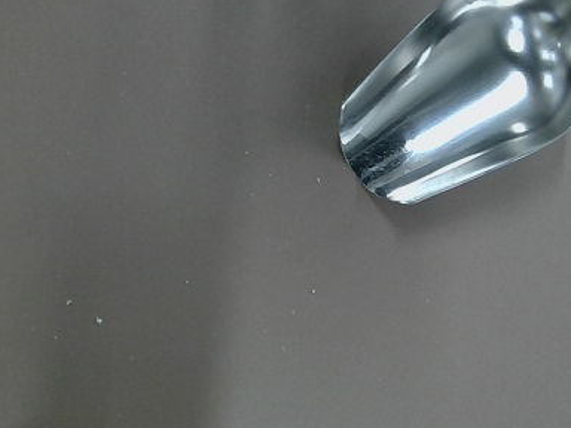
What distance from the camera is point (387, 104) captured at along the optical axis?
0.376 metres

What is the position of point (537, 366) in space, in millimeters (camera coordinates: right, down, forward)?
(143, 87, 381)

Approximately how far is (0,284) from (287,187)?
165mm

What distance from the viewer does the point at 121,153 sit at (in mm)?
398

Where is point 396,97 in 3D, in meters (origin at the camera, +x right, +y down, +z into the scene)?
(0.061, -0.065, 0.375)

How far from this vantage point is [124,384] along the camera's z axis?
38.7 cm

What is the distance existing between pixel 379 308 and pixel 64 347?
174 mm

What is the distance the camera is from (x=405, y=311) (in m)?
0.386

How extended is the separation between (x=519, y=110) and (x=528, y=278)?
0.097m

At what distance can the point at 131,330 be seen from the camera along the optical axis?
1.278 feet

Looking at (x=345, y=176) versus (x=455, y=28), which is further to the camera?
(x=345, y=176)

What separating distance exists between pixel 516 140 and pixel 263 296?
16.5 centimetres

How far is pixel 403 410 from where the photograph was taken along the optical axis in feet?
1.252

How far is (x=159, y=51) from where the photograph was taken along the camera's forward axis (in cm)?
40.2

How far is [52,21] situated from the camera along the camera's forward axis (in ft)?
1.330

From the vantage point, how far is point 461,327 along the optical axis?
38.4cm

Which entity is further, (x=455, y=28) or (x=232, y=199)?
(x=232, y=199)

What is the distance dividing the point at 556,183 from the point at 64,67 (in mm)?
291

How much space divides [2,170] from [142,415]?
0.156m

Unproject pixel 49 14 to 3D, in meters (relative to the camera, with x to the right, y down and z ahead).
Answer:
(-0.134, -0.115, 0.406)
